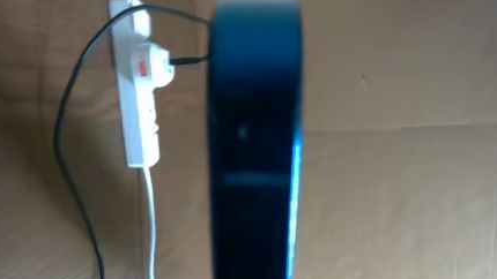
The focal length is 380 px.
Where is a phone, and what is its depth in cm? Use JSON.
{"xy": [253, 135], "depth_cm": 4.9}
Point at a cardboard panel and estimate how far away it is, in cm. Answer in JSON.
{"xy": [427, 135], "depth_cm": 82.8}
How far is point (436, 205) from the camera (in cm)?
84.8
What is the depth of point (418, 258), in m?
0.874
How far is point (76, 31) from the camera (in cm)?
37.4
